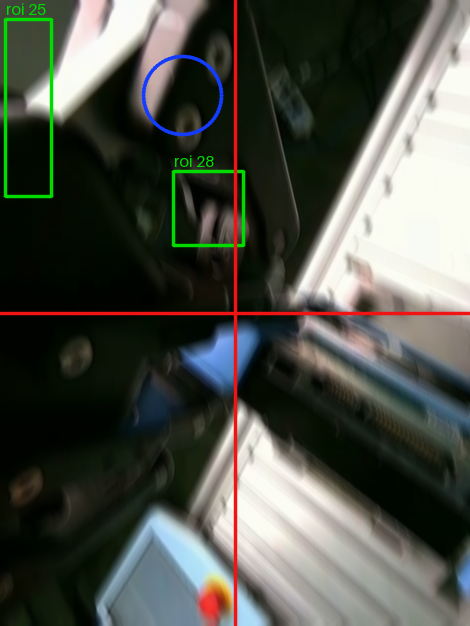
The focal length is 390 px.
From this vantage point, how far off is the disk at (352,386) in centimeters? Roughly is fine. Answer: 12
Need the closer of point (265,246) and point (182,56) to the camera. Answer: point (182,56)
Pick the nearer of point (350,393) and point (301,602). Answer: point (350,393)
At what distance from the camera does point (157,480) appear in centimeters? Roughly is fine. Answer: 12
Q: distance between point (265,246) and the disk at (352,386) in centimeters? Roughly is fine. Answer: 5
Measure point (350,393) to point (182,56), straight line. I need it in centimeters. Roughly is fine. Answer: 10
